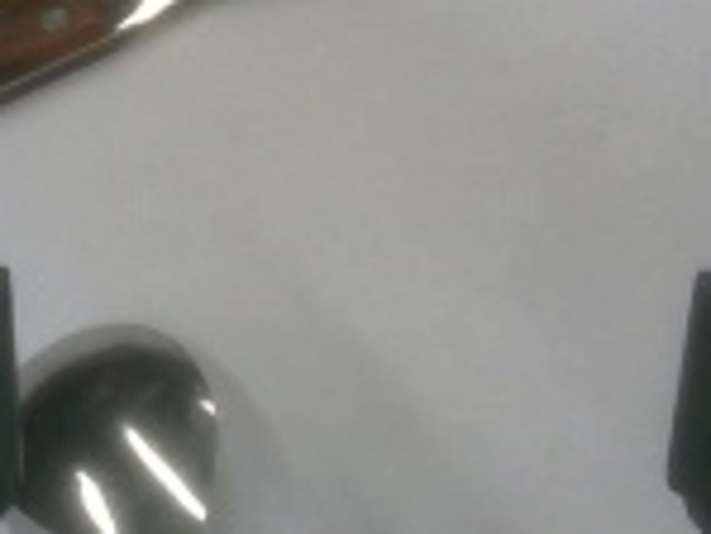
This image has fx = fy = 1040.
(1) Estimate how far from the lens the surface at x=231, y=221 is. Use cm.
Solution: It's about 19.6 centimetres away.
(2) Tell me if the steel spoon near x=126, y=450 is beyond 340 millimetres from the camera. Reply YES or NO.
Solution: NO
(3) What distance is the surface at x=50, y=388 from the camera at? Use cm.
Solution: Its depth is about 16.9 centimetres.
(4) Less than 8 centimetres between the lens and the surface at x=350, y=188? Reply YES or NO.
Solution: NO
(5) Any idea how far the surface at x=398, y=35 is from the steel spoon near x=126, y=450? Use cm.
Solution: Best guess: 10.6 centimetres.
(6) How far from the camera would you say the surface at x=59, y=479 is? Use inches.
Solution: The surface at x=59, y=479 sits about 6.2 inches away.
